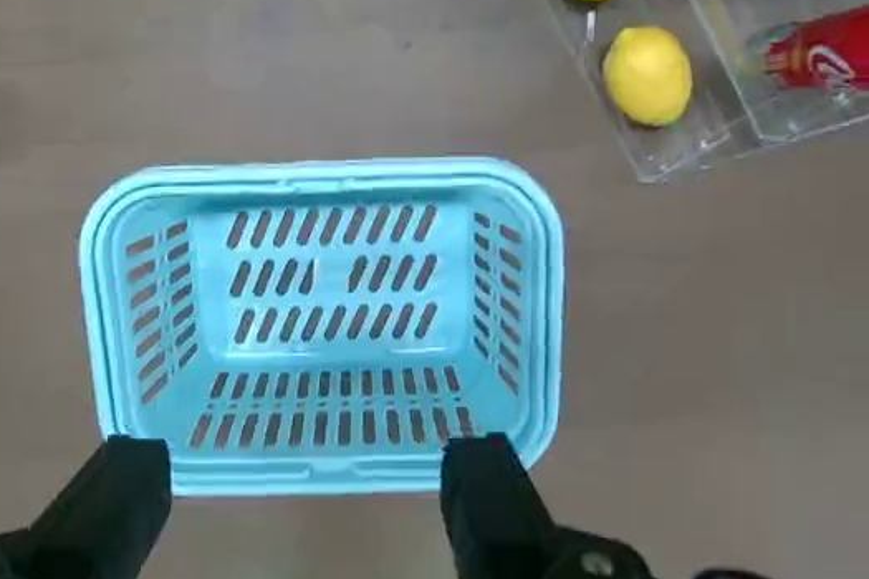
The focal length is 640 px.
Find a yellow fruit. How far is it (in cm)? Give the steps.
Pixel: (648, 73)
Endpoints: (647, 27), (647, 126)
Size in the image = 126 - 27 = 99 px
Real size ~ 8.1 cm
Distance = focal length * real size / size in the image = 640 * 8.1 / 99 = 52.4 cm
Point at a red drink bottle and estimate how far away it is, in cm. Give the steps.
Pixel: (821, 57)
Endpoints: (819, 19), (819, 86)
Size in the image = 86 - 19 = 67 px
Real size ~ 4.5 cm
Distance = focal length * real size / size in the image = 640 * 4.5 / 67 = 43.0 cm
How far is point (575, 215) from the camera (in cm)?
59.7
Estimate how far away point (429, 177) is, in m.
0.41
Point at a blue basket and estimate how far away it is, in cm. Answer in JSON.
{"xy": [321, 313], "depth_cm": 61.6}
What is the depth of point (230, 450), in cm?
48.1
